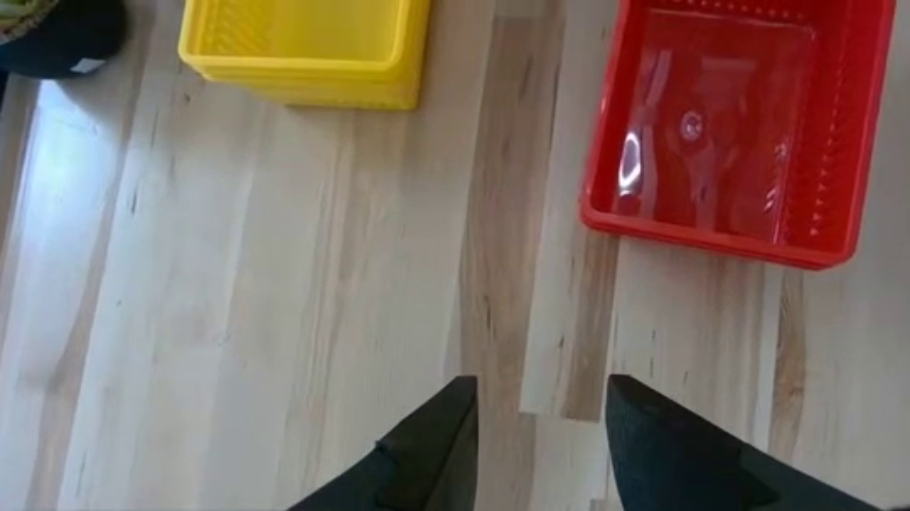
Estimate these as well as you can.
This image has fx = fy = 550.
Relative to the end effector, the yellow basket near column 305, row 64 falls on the left.
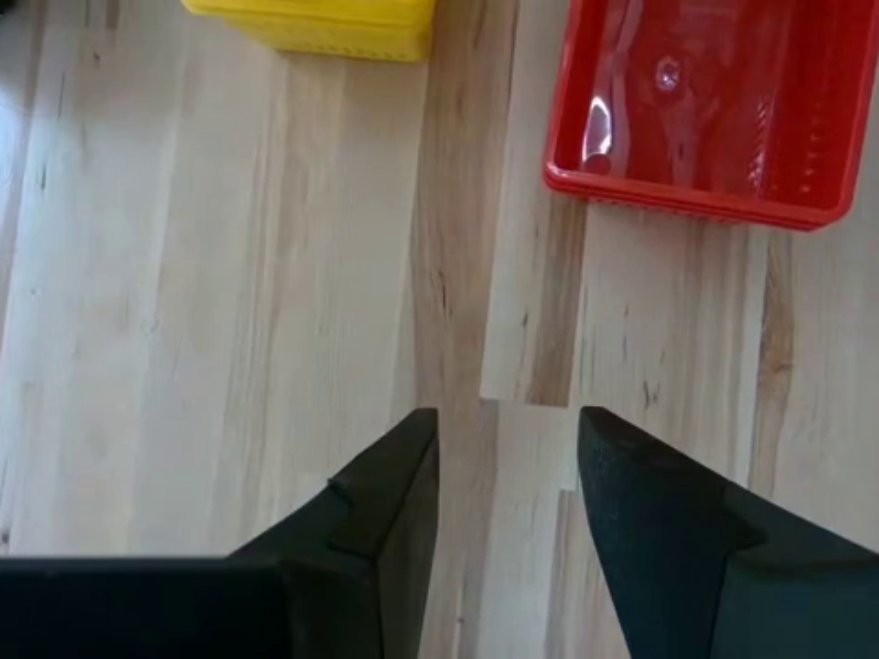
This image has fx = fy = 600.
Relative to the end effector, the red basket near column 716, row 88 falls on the right.
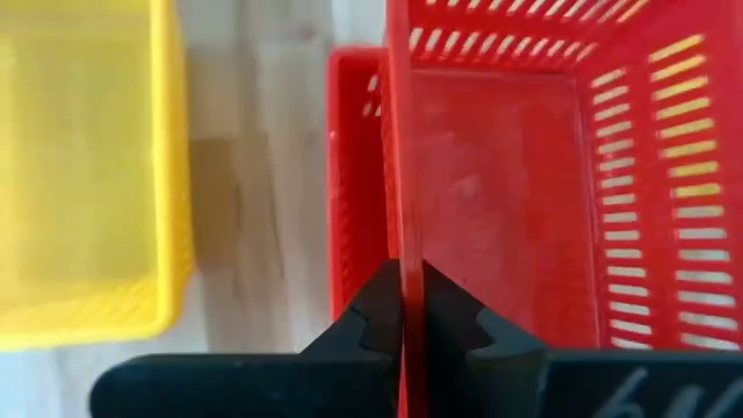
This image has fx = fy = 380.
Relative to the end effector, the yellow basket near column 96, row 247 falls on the left.
